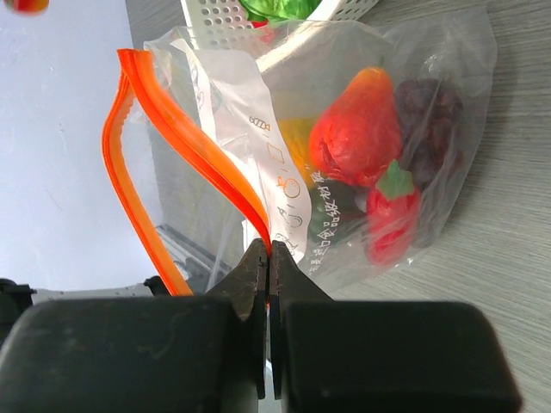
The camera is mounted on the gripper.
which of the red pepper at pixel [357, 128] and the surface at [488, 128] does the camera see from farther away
The surface at [488, 128].
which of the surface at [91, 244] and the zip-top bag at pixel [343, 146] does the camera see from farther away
The surface at [91, 244].
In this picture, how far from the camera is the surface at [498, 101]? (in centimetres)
23 centimetres.
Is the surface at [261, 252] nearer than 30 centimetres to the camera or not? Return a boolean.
True
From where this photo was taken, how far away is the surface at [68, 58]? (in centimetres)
72 centimetres.
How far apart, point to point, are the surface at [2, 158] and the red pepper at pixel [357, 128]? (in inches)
31 inches.
